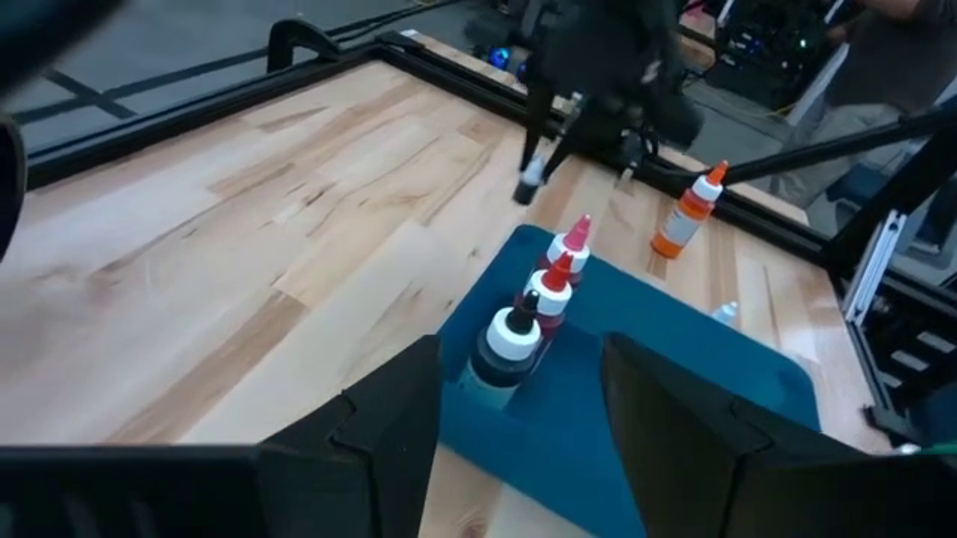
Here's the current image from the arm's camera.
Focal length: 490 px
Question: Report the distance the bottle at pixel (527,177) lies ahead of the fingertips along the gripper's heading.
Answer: Roughly 12.2in

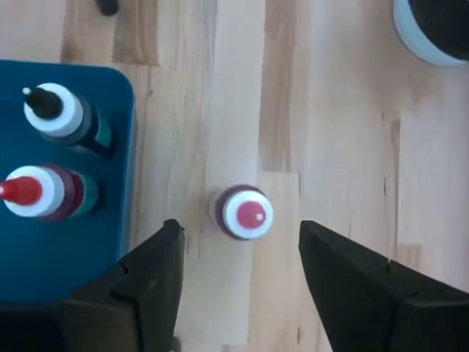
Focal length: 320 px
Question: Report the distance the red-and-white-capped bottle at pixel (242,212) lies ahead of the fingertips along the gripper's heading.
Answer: Roughly 2.4in

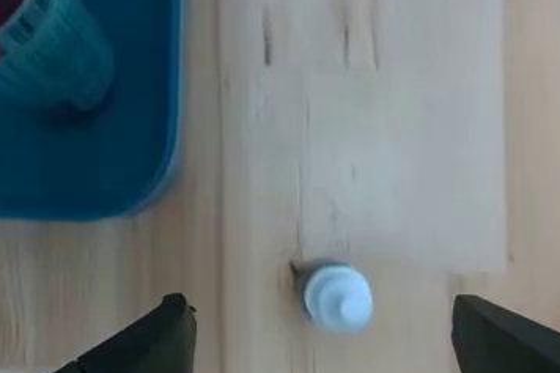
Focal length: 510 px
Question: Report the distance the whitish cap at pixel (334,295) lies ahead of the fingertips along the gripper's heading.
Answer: Roughly 0.8in

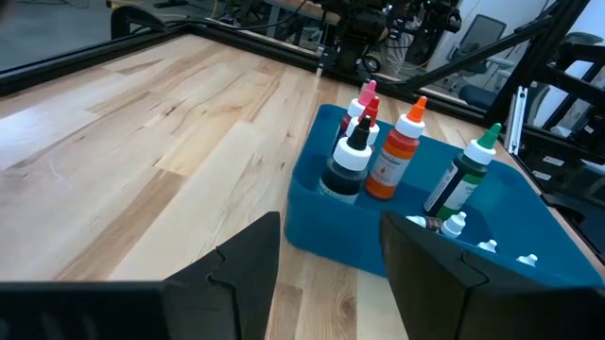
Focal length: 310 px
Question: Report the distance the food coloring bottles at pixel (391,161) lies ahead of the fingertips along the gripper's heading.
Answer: Roughly 8.5in

